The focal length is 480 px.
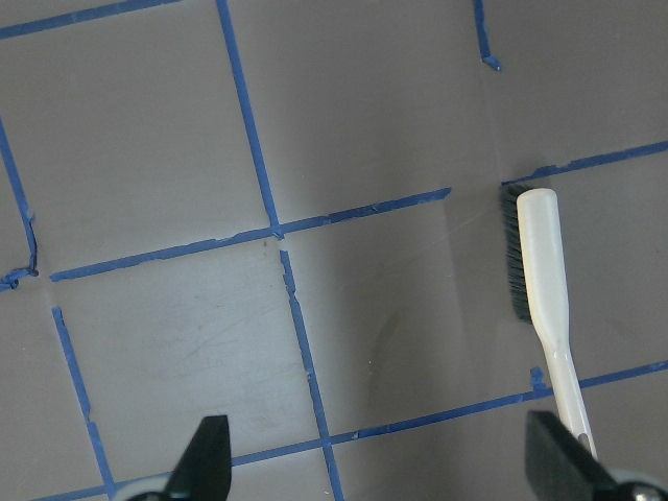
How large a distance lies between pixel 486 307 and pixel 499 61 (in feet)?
0.828

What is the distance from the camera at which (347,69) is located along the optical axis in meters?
0.478

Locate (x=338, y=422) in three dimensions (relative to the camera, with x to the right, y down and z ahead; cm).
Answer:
(0.2, 18.5, 52.8)

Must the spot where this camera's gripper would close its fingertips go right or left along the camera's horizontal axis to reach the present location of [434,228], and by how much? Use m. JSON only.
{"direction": "right", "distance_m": 0.089}

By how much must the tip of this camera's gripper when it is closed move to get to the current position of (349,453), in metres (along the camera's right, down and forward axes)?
(0.001, 0.164, 0.374)

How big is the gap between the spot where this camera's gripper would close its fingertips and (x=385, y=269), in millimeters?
352

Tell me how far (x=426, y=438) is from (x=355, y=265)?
0.691 ft

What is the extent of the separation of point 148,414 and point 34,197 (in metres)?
0.252

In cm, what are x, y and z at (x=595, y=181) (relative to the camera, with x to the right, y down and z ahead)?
(27.0, -7.5, 50.5)

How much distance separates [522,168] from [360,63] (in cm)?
19.7

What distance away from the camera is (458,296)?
51.5cm

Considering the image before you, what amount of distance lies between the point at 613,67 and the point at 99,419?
647 millimetres

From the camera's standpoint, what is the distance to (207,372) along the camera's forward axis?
1.686ft

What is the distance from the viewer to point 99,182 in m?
0.482

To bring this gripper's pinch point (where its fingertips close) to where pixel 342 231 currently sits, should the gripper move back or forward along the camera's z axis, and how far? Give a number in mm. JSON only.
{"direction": "forward", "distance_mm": 340}

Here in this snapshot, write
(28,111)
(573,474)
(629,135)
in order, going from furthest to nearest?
1. (629,135)
2. (28,111)
3. (573,474)

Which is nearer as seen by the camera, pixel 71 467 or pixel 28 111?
pixel 28 111

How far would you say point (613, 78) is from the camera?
0.491 metres

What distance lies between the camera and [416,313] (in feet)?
1.692

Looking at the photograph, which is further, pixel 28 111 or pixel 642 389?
pixel 642 389

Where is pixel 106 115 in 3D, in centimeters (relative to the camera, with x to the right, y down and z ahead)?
(-22.5, -13.4, 47.3)

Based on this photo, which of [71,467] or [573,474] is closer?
[573,474]

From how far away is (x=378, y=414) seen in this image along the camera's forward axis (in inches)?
20.83

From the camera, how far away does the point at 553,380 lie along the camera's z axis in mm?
468

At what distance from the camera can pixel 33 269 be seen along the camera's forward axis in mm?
490

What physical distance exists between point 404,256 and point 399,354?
10.7 centimetres

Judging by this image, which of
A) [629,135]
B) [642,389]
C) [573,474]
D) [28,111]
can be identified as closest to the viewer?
[573,474]
